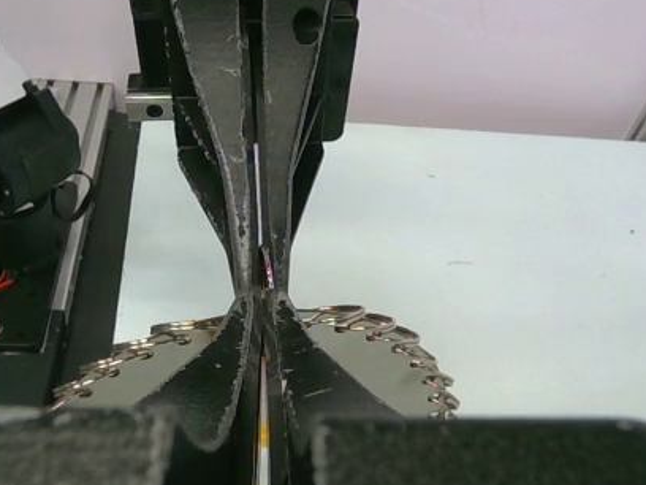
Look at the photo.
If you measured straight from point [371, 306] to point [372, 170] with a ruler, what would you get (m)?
Point [371, 306] and point [372, 170] are 0.206 m apart.

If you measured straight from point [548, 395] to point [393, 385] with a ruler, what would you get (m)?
Point [548, 395] and point [393, 385] are 0.359 m apart.

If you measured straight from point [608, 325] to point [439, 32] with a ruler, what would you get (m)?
Point [608, 325] and point [439, 32] are 0.394 m apart.

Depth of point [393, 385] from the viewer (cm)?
From where the picture was taken, point [393, 385] is about 18.9 cm away.

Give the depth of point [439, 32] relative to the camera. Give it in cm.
The distance from the camera to point [439, 32] is 76.0 cm.

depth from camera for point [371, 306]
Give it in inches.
Measured from the camera, point [371, 306] is 21.3 in away.

